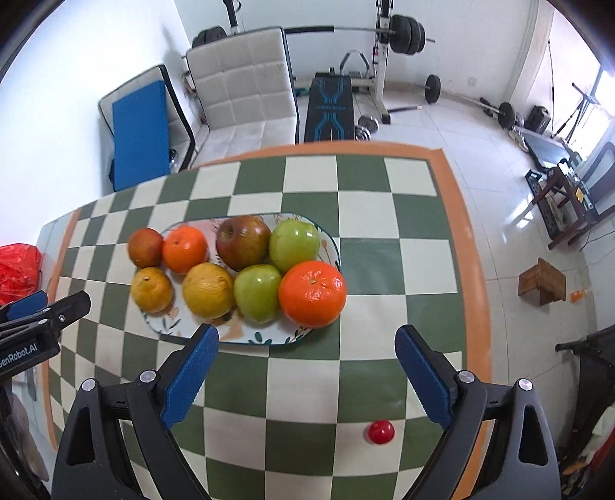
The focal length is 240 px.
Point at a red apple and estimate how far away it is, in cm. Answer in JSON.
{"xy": [243, 242], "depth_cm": 23.6}
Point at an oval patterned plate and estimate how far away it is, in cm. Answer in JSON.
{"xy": [185, 325], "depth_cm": 25.5}
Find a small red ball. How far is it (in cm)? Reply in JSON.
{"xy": [381, 432], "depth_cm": 18.8}
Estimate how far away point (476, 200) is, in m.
1.11
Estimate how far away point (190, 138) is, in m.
0.89
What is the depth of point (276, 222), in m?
0.29
